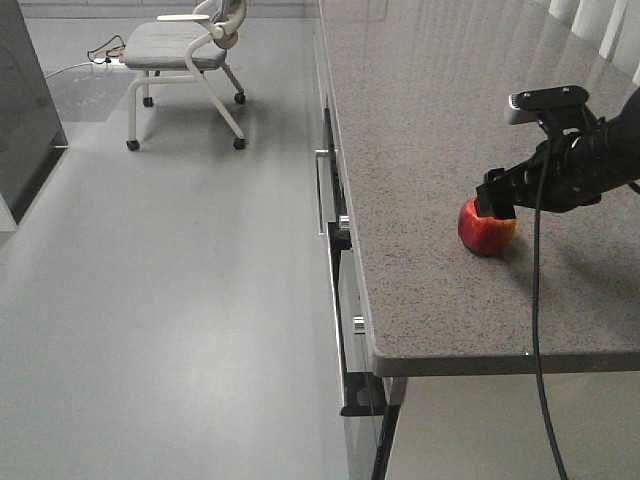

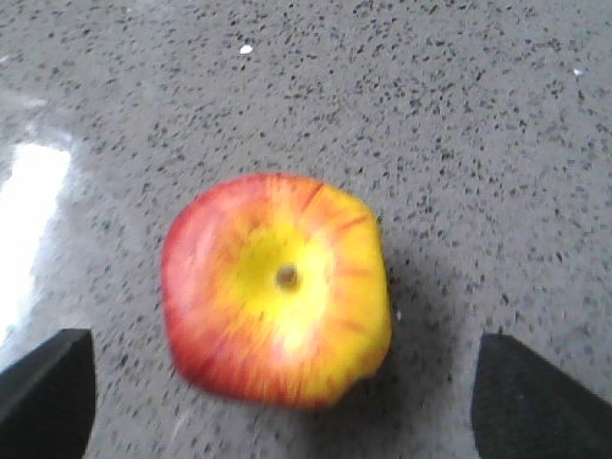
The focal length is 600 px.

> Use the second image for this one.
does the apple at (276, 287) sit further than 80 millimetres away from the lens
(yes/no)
Yes
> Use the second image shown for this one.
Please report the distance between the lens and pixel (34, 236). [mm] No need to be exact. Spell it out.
Two hundred twenty-one millimetres
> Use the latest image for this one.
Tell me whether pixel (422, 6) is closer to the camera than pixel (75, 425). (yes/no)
No
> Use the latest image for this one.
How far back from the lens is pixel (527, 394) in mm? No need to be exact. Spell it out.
Ninety-seven millimetres
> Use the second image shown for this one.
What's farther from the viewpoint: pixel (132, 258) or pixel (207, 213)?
Pixel (132, 258)
